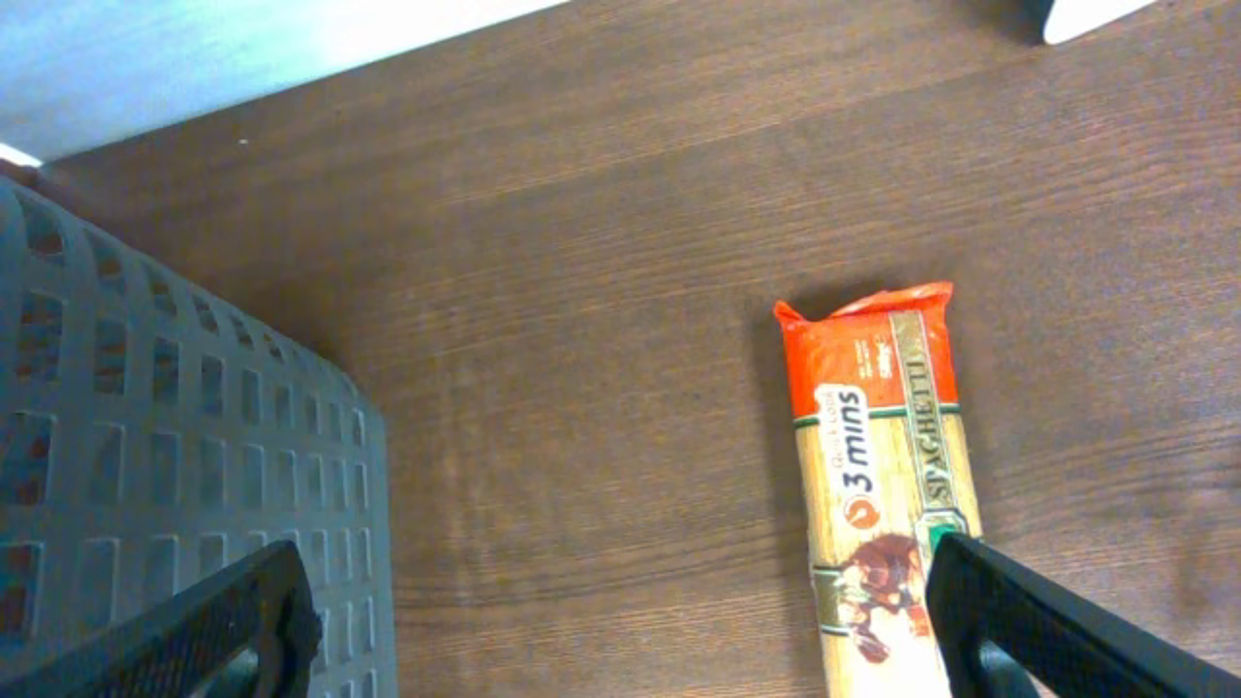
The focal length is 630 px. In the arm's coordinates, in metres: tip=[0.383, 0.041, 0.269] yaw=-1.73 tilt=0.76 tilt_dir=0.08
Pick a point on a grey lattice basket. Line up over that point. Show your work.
Grey lattice basket: at (190, 437)
Spot straight below the gripper: (725, 541)
Error right in the image ≈ -0.183 m
Error up in the image ≈ 0.036 m
Image right, in the arm's axes = (cos(yaw), sin(yaw)) = (cos(-1.73), sin(-1.73)) = (-0.159, -0.987)
Image up, in the arm's axes = (-sin(yaw), cos(yaw)) = (0.987, -0.159)
Move = error right × image right + error up × image up = -0.183 × (-0.159, -0.987) + 0.036 × (0.987, -0.159) = (0.065, 0.175) m
Target = tip + move = (0.383, 0.041) + (0.065, 0.175) = (0.448, 0.216) m
Distance to move = √(0.065² + 0.175²) = 0.187 m
Lined up to begin with (within 0.02 m)? 0.187 ≥ 0.02, so no
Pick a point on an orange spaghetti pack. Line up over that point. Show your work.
Orange spaghetti pack: at (873, 380)
Spot straight below the gripper: (725, 541)
Error right in the image ≈ 0.080 m
Error up in the image ≈ 0.081 m
Image right, in the arm's axes = (cos(yaw), sin(yaw)) = (cos(-1.73), sin(-1.73)) = (-0.159, -0.987)
Image up, in the arm's axes = (-sin(yaw), cos(yaw)) = (0.987, -0.159)
Move = error right × image right + error up × image up = 0.080 × (-0.159, -0.987) + 0.081 × (0.987, -0.159) = (0.067, -0.092) m
Target = tip + move = (0.383, 0.041) + (0.067, -0.092) = (0.450, -0.051) m
Distance to move = √(0.067² + (-0.092)²) = 0.114 m
Lined up to begin with (within 0.02 m)? 0.114 ≥ 0.02, so no
